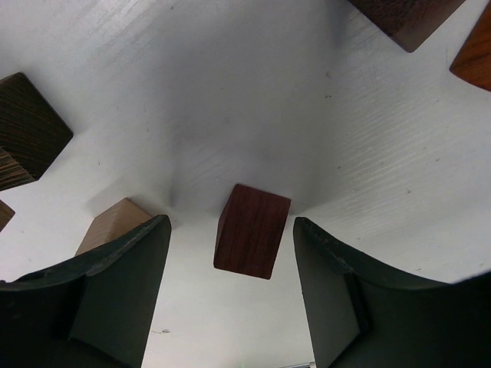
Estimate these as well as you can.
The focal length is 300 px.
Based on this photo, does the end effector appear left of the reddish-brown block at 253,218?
Yes
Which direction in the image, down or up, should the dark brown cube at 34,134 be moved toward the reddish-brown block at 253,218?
down
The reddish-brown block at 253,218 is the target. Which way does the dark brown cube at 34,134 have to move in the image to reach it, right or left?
right
